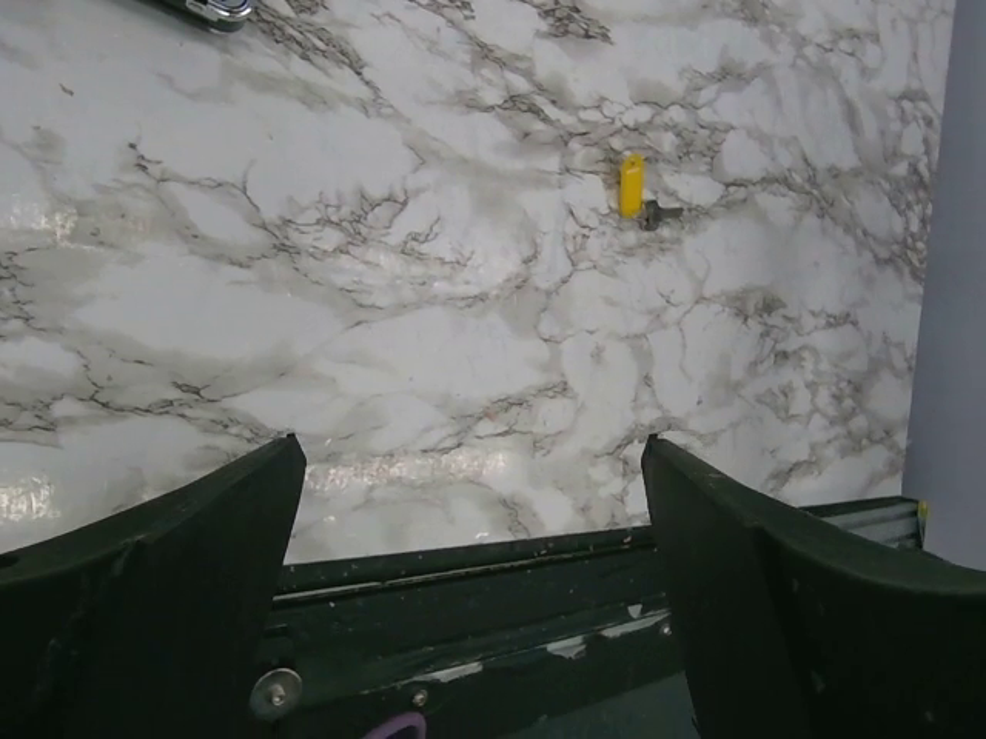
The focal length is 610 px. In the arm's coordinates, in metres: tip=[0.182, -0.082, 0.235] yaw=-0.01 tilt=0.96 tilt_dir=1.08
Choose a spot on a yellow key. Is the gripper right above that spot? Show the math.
Yellow key: at (632, 170)
Spot straight below the gripper: (265, 389)
Offset right in the picture ≈ 0.264 m
Offset up in the picture ≈ 0.157 m
Picture right, in the arm's axes = (cos(yaw), sin(yaw)) = (cos(-0.01), sin(-0.01)) = (1.000, -0.010)
Picture up, in the arm's axes = (-sin(yaw), cos(yaw)) = (0.010, 1.000)
Move = offset right × picture right + offset up × picture up = 0.264 × (1.000, -0.010) + 0.157 × (0.010, 1.000) = (0.266, 0.154) m
New position = tip + move = (0.182, -0.082) + (0.266, 0.154) = (0.448, 0.072) m
Distance to move = √(0.266² + 0.154²) = 0.307 m
Lined up (within 0.02 m)? 0.307 ≥ 0.02, so no
